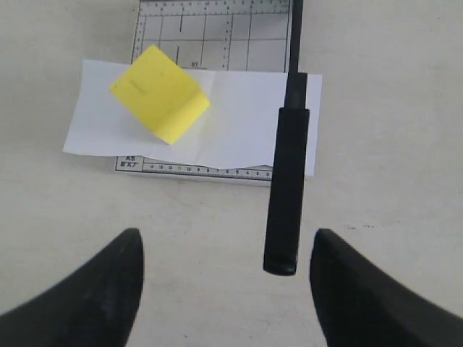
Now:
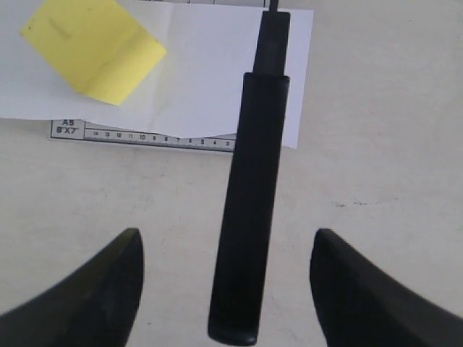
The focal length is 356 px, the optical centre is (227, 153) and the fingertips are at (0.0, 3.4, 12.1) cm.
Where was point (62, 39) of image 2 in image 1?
[140, 94]
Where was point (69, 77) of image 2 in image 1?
[143, 119]
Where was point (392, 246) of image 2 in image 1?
[399, 263]
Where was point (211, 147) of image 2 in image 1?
[244, 176]
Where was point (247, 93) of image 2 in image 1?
[281, 120]
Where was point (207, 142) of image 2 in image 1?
[241, 172]
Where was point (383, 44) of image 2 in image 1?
[379, 100]
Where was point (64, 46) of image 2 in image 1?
[141, 99]
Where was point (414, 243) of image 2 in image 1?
[418, 260]
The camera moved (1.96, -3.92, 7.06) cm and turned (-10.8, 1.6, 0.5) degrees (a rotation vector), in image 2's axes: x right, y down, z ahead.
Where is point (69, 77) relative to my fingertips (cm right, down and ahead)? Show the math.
Match in image 1: (143, 119)
Lens distortion: small
With the camera's turn undone = (143, 119) rotated by (10.8, -1.6, -0.5) degrees = (128, 50)
Shift in x = 128 − 69 = 59 px
Pixels from centre = 128 − 227 = -99 px
Depth = (focal length × move right − pixels from centre × move ahead) / shift = (356 × 1.96 − (-99) × 7.06) / 59 = (697.76 − (-698.94)) / 59 = 1396.7 / 59 = 23.7 cm
Right of the camera = (x − centre x) × depth / focal length = (69 − 227) × 23.7 / 356 = -10.5 cm
Down from the camera = (y − centre y) × depth / focal length = (77 − 153) × 23.7 / 356 = -5.1 cm
From the fingertips = (right, down, depth) − fingertips = (-10.5, -5.1, 23.7) − (0.0, 3.4, 12.1) = (-10.5, -8.5, 11.6) cm
Between the fingers? no
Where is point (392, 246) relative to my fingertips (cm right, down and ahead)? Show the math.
Match in image 1: (399, 263)
Lens distortion: small
With the camera's turn undone = (399, 263) rotated by (10.8, -1.6, -0.5) degrees = (381, 190)
Shift in y = 190 − 246 = -56 px
Pixels from centre = 190 − 153 = 37 px
Depth = (focal length × move down − pixels from centre × move ahead) / shift = (356 × (-3.92) − 37 × 7.06) / (-56) = (-1395.52 − 261.22) / (-56) = -1656.74 / (-56) = 29.6 cm
Right of the camera ≈ 13.5 cm
Down from the camera ≈ 7.7 cm
From the fingertips = (right, down, depth) − fingertips = (13.5, 7.7, 29.6) − (0.0, 3.4, 12.1) = (13.5, 4.3, 17.5) cm
Between the fingers? no
